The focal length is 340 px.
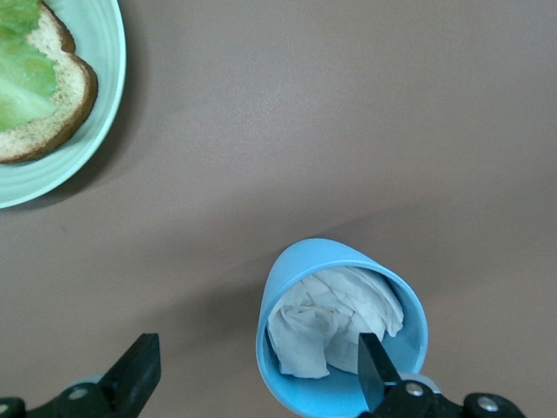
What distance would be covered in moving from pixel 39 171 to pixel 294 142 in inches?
6.79

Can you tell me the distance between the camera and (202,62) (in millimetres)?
228

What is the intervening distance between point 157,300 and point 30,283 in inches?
3.58

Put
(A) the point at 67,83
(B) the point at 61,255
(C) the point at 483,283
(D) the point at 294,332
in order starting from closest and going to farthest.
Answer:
(D) the point at 294,332
(A) the point at 67,83
(B) the point at 61,255
(C) the point at 483,283

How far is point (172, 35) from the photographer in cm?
22.5

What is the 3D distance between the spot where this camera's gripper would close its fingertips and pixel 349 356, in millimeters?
54

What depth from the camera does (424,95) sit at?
0.24m

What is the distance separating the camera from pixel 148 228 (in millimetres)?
241

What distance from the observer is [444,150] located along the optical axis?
247mm

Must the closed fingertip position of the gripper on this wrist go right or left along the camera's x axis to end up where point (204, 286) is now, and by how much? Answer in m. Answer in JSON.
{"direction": "left", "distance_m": 0.046}

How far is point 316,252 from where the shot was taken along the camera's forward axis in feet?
0.62

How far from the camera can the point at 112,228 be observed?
0.784ft

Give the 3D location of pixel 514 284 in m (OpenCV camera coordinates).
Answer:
(0.185, 0.057, 0.265)

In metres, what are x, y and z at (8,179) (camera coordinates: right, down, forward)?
(-0.180, -0.022, 0.221)

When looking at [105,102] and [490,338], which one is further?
[490,338]

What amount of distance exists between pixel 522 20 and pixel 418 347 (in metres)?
0.24

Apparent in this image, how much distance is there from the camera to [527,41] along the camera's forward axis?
24.1 centimetres

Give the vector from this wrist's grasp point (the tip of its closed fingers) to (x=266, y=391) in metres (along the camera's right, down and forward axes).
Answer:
(-0.001, 0.078, 0.099)

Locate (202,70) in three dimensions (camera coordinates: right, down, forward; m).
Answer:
(-0.054, -0.097, 0.229)

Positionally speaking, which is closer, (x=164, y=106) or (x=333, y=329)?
(x=333, y=329)

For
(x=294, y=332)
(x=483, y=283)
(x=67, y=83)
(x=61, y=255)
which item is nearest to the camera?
(x=294, y=332)

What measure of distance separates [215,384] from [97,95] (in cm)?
22.5

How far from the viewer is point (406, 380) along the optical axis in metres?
0.11

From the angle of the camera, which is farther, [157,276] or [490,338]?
[490,338]

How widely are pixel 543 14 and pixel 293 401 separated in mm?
304

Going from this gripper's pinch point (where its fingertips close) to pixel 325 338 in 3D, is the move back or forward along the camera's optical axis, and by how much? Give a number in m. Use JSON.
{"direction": "forward", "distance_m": 0.021}

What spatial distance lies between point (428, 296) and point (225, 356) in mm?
163
